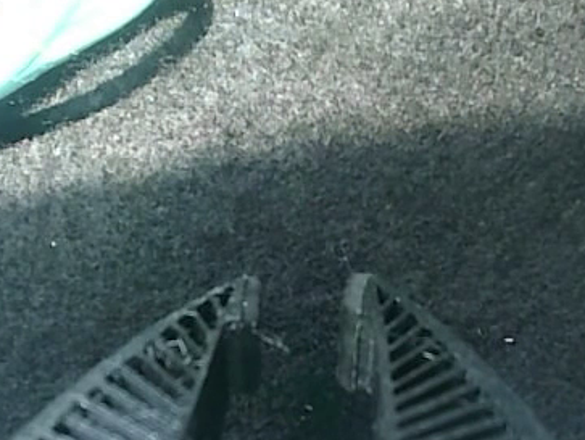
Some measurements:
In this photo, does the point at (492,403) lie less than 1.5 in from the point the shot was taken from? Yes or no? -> No.
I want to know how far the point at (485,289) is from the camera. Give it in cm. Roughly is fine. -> Approx. 14 cm.
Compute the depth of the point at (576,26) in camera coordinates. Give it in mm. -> Approx. 144 mm.
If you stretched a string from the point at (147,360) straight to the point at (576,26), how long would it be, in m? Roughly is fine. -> Approx. 0.10 m.
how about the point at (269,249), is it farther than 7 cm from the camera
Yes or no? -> Yes.
